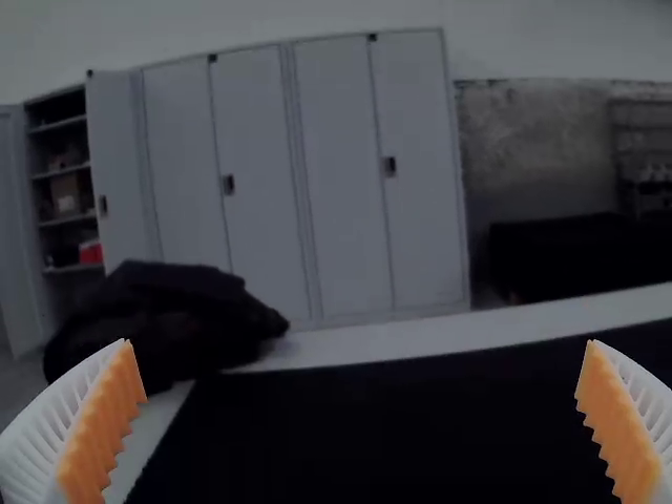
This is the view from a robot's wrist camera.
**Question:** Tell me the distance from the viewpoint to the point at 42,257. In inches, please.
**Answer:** About 148.2 in.

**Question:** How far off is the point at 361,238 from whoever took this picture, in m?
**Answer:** About 3.662 m.

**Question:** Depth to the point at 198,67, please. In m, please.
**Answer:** About 3.371 m.

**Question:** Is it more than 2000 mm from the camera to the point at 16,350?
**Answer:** Yes.

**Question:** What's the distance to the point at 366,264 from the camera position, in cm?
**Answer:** About 369.6 cm.

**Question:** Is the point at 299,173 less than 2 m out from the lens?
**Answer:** No.

